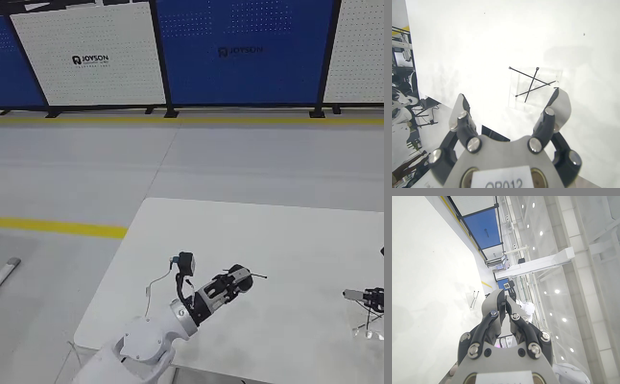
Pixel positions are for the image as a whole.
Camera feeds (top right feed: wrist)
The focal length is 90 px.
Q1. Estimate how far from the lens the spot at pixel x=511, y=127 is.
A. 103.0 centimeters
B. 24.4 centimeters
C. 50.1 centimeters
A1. B

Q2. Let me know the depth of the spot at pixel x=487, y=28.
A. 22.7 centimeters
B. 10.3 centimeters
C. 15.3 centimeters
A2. A

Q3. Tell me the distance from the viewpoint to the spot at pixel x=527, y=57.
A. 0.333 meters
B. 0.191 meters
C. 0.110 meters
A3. B

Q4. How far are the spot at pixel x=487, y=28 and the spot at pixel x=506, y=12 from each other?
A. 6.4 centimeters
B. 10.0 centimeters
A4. A

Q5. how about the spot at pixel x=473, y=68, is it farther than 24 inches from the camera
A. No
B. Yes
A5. A

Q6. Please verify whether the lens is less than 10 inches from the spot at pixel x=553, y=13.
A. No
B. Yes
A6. B

